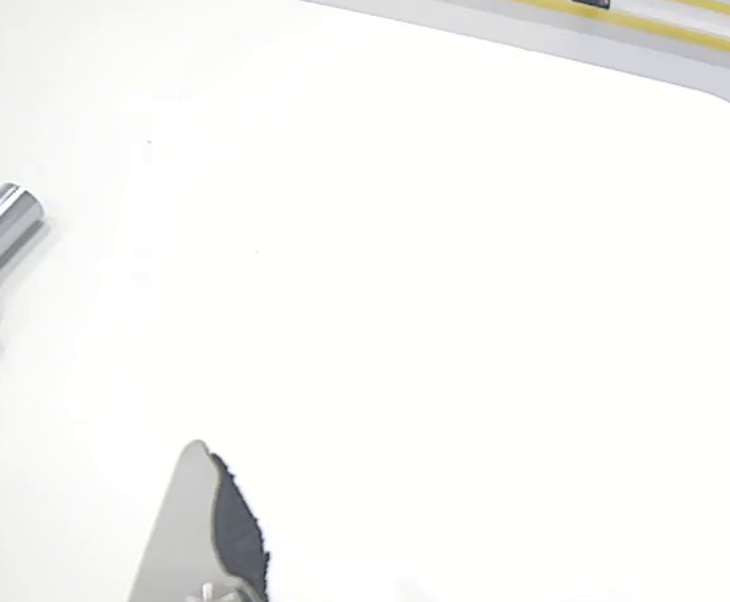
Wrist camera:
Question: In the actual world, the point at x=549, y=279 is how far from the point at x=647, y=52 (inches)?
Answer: 85.8 in

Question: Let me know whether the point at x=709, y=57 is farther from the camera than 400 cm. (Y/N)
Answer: N

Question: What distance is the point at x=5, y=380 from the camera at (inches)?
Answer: The point at x=5, y=380 sits about 10.4 in away.

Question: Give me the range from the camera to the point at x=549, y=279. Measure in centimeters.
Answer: Estimated at 29.1 cm.

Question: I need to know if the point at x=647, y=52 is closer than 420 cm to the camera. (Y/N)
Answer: Y

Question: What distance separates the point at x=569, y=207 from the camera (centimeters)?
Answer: The depth is 32.6 cm.

